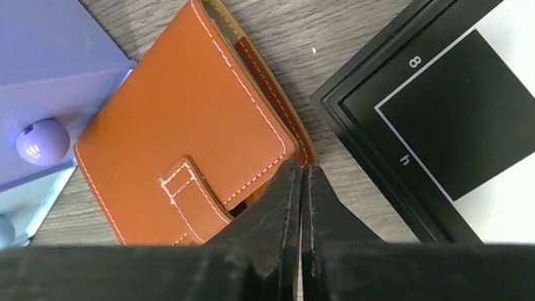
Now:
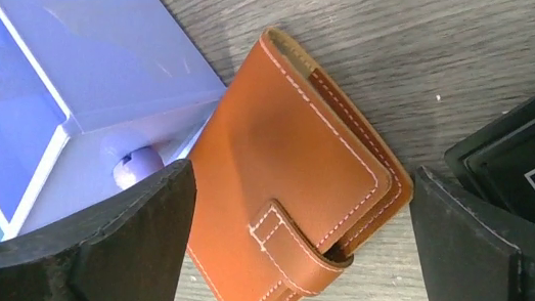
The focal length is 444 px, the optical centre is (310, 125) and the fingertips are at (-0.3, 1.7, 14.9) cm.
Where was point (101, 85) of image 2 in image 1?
out of view
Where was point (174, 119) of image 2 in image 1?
[78, 90]
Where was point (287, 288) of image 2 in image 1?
[192, 240]
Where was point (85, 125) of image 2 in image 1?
out of view
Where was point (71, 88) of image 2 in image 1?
out of view
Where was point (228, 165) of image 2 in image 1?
[144, 123]
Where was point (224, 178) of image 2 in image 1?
[139, 135]
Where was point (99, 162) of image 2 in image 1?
out of view
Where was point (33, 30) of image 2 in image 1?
out of view
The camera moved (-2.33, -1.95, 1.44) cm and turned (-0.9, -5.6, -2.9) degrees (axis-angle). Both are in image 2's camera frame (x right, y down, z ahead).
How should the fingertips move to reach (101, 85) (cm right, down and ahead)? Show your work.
Same point in image 1: out of view, so can't triangulate
Depth by eye ≈ 14.5 cm
Right of the camera = (x - centre x) × depth / focal length = (101 - 310) × 14.5 / 444 = -6.8 cm
Down from the camera = (y - centre y) × depth / focal length = (85 - 125) × 14.5 / 444 = -1.3 cm
Offset = (right, down, depth) - fingertips = (-6.8, -1.3, 14.5) - (-0.3, 1.7, 14.9) = (-6.5, -3.0, -0.4) cm
If I closed now, would that point be between the fingertips? no
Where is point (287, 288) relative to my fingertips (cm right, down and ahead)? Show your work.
Same point in image 1: (192, 240)
Lens distortion: small
Without the rotation = (192, 240) rotated by (0.9, 5.6, 2.9) degrees = (232, 225)
Parallax in y = 225 - 288 = -63 px
Pixels from centre = 225 - 125 = 100 px
Depth = (focal length × move down - pixels from centre × move ahead) / parallax = (444 × (-1.95) - 100 × 1.44) / (-63) = (-865.8 - 144) / (-63) = -1009.8 / (-63) = 16.0 cm
Right of the camera = (x - centre x) × depth / focal length = (287 - 310) × 16.0 / 444 = -0.8 cm
Down from the camera = (y - centre y) × depth / focal length = (288 - 125) × 16.0 / 444 = 5.9 cm
Offset = (right, down, depth) - fingertips = (-0.8, 5.9, 16.0) - (-0.3, 1.7, 14.9) = (-0.5, 4.2, 1.1) cm
If I closed now, would that point be between the fingertips? no
